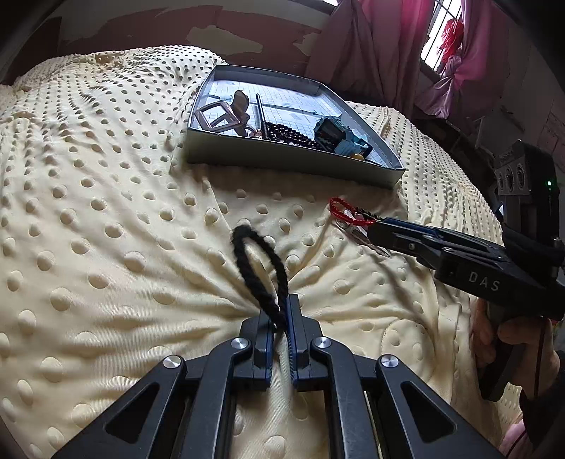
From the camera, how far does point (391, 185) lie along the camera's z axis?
23.7 centimetres

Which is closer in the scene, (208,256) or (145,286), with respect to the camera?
(145,286)

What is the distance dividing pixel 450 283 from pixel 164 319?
140 mm

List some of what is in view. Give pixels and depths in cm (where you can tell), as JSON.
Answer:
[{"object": "yellow blanket", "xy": [88, 229]}, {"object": "tray", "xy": [282, 160], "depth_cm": 18.4}, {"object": "black braided hair tie", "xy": [259, 268]}]

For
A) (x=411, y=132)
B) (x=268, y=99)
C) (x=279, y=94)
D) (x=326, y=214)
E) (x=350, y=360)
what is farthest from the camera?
(x=411, y=132)

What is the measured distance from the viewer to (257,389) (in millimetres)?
67

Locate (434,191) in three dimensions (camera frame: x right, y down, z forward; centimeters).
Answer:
(27.8, -9.8, 30.7)

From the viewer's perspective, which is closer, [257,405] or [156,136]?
[257,405]

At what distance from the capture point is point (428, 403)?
0.042 m

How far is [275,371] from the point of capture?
0.080m

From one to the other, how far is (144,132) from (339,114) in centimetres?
33.6

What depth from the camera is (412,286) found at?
0.152 meters

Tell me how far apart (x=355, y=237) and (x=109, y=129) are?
23.7 centimetres

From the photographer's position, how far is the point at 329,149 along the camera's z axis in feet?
0.753

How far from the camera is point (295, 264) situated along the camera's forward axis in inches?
5.29

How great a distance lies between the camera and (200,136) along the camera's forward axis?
0.493 feet

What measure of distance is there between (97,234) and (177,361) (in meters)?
0.073

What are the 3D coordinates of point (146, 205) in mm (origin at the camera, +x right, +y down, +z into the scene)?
(-84, -26, 117)
